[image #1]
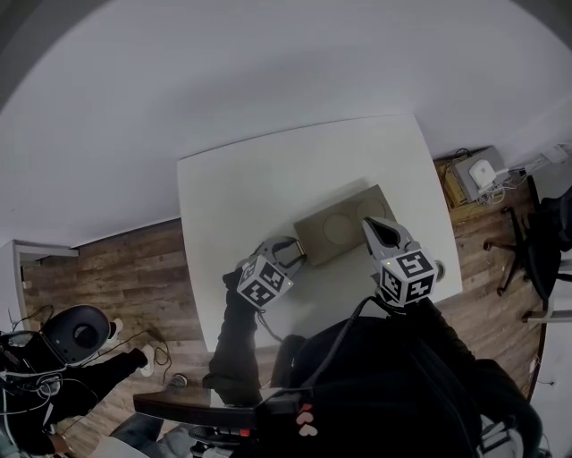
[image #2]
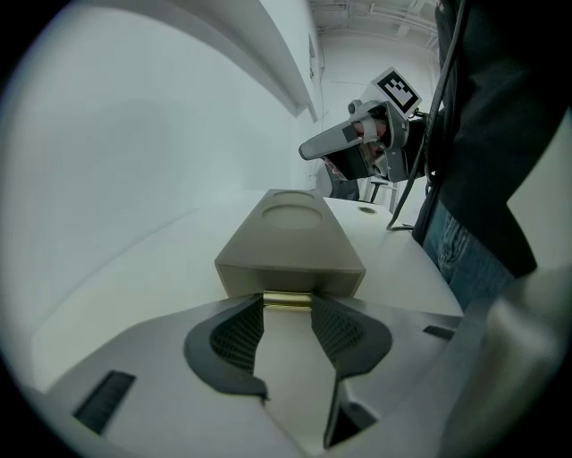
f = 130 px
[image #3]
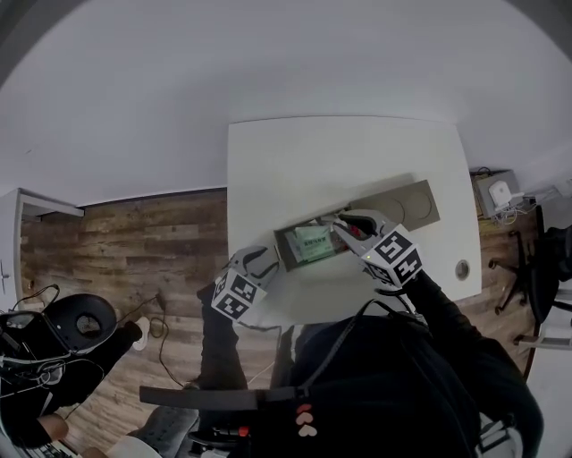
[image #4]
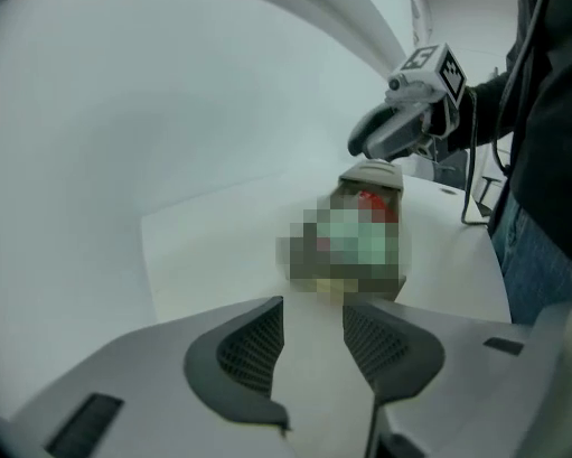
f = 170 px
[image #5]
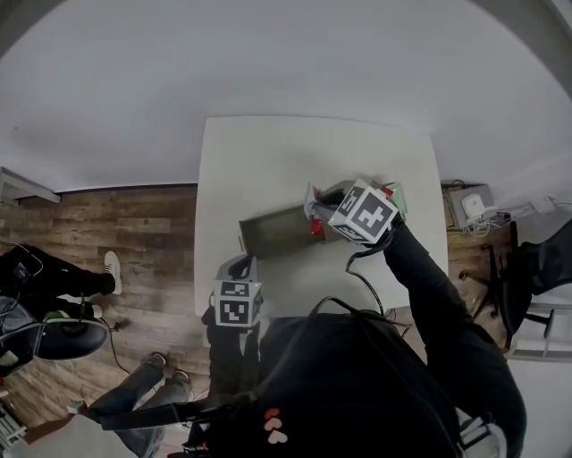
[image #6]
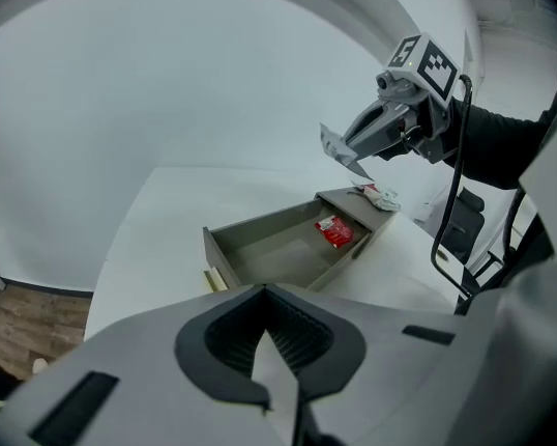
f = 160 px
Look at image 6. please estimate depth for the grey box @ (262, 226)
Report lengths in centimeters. 21.6 cm
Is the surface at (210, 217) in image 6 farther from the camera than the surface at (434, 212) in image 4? no
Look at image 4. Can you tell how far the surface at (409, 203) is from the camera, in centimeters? 34.1 cm
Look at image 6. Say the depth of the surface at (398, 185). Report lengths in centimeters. 104.9 cm
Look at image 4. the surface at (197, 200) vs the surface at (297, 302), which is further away the surface at (197, 200)
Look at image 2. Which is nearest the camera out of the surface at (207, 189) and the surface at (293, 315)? the surface at (293, 315)
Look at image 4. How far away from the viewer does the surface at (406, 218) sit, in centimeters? 28.1 cm
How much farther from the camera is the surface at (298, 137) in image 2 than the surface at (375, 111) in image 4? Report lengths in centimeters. 117.8 cm
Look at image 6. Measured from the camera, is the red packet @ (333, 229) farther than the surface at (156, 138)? no
